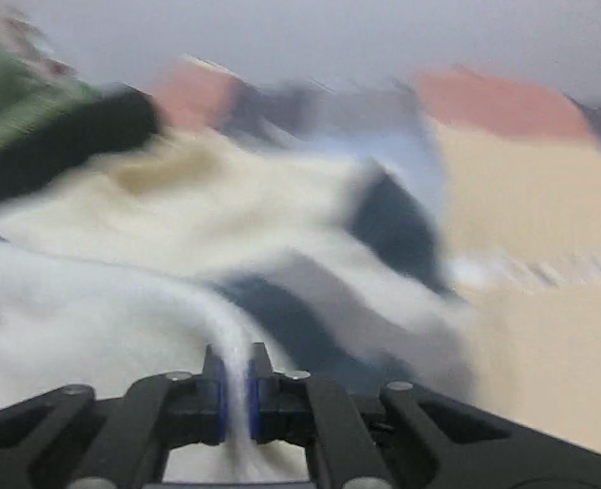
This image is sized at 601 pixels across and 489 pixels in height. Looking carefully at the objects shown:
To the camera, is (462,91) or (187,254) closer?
(187,254)

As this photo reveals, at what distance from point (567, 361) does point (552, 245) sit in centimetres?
13.1

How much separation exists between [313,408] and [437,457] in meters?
0.028

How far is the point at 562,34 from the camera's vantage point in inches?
59.85

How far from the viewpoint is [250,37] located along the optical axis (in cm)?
173.5

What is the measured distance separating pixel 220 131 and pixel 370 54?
1.261 metres

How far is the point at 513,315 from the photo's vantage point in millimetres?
331

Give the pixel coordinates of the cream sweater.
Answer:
(110,256)

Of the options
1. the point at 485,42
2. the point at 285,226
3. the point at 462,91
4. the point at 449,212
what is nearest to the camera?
the point at 285,226

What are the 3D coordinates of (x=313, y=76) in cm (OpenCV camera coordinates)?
(6.7, -67.7, 180.9)

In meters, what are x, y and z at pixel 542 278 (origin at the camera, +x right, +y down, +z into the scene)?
(0.206, 0.028, 0.357)

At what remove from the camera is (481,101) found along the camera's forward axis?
1.975 feet

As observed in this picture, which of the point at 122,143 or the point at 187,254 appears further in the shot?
the point at 122,143

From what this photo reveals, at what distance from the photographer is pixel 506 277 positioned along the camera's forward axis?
36.3 centimetres

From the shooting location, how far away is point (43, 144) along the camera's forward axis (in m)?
0.582

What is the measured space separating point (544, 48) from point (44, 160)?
5.939ft

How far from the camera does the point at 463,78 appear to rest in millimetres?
644

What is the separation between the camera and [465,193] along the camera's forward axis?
46.2 cm
